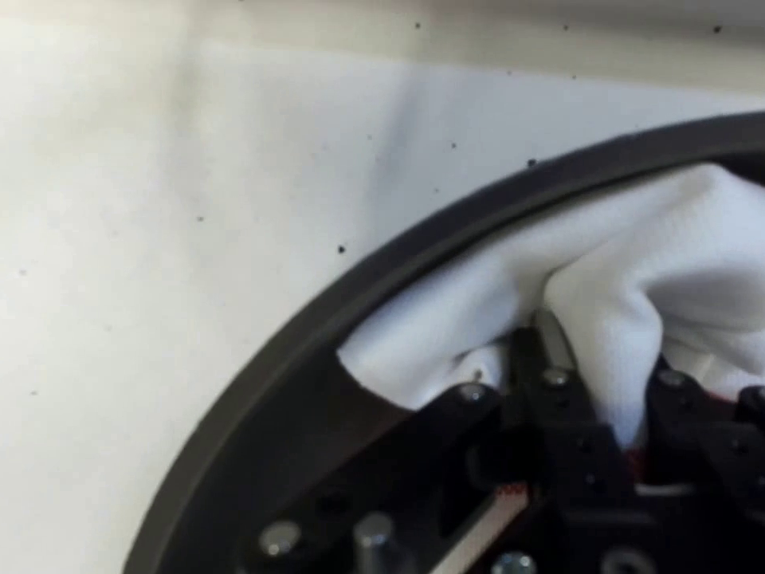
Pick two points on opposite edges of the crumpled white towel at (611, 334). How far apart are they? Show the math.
True span ≈ 5.6 cm
Edges: (580, 200), (636, 443)
Span in the image = √((636 - 580)² + (443 - 200)²) = 249 px
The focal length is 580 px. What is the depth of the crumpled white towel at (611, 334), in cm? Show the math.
Depth = focal length × true span / span in the image = 580 × 5.6 / 249 = 13.0 cm
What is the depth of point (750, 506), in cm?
8.6
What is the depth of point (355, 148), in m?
0.164
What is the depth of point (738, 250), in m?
0.131
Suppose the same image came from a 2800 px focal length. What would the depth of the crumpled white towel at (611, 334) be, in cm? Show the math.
Depth = focal length × true span / span in the image = 2800 × 5.6 / 249 = 63.0 cm
